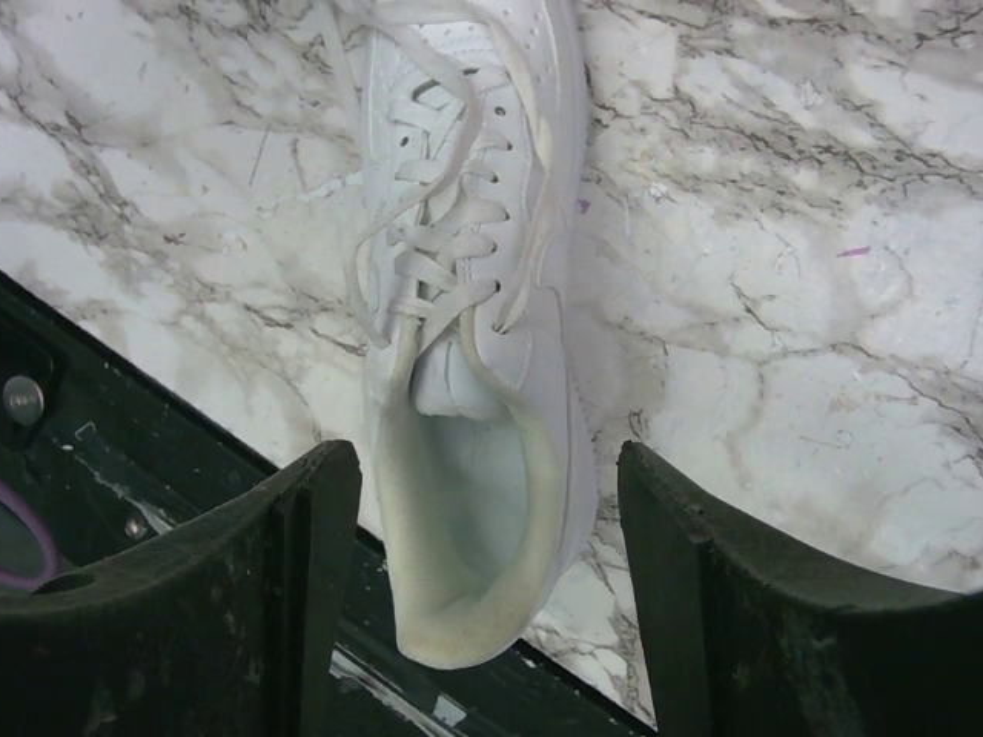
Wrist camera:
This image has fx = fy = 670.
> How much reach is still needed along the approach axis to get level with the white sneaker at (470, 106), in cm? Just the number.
13.3
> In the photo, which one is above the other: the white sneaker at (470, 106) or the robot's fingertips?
The white sneaker at (470, 106)
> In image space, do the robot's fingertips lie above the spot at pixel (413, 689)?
Yes
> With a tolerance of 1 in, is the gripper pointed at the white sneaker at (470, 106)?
Yes
